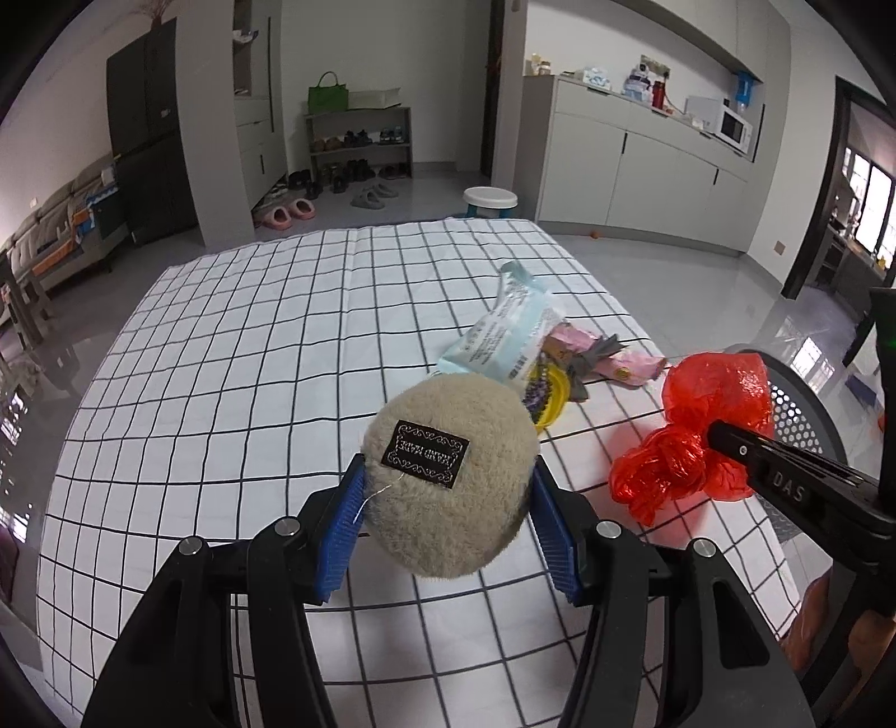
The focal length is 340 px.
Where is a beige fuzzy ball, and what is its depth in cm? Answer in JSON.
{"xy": [434, 529], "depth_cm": 9.5}
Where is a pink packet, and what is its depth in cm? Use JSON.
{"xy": [630, 367], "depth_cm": 27.5}
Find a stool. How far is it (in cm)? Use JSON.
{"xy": [493, 198], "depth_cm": 140.6}
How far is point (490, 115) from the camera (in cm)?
218.6
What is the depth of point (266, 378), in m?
0.276
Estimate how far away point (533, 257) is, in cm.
45.2
